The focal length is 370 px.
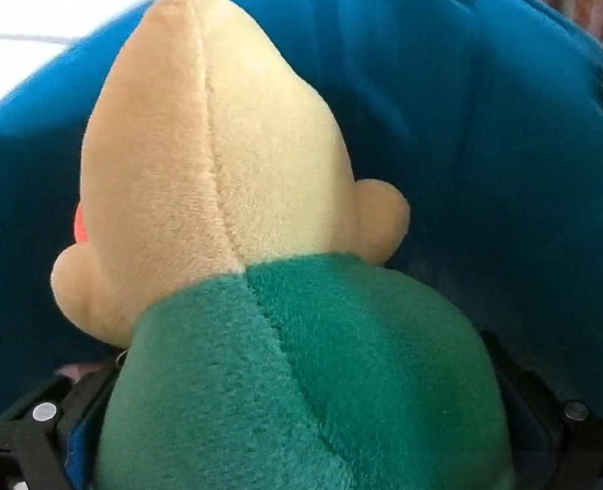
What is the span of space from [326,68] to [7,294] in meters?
0.300

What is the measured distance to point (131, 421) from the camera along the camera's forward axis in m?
0.063

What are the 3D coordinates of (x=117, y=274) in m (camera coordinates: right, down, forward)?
(-0.043, 0.007, 0.078)

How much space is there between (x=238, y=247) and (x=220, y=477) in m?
0.044

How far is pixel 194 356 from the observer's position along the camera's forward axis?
2.58 inches

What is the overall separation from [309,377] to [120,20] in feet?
0.758

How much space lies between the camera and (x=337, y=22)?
0.225 metres

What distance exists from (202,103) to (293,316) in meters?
0.047

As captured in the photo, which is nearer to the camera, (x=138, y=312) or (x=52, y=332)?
(x=138, y=312)

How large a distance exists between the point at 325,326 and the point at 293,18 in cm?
22.2

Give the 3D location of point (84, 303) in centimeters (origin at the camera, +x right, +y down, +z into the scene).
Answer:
(-5.7, 1.6, 8.4)

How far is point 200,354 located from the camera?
0.215ft

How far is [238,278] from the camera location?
0.241 feet

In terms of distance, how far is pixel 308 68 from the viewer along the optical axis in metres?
0.249

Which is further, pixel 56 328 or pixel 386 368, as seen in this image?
pixel 56 328

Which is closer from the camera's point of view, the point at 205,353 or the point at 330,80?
the point at 205,353

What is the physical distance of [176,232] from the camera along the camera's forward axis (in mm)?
73

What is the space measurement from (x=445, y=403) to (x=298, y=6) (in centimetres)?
24.0

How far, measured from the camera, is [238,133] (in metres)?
0.074

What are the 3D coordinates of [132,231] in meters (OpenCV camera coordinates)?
(-0.037, -0.003, 0.074)

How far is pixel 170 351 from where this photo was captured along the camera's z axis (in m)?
0.068
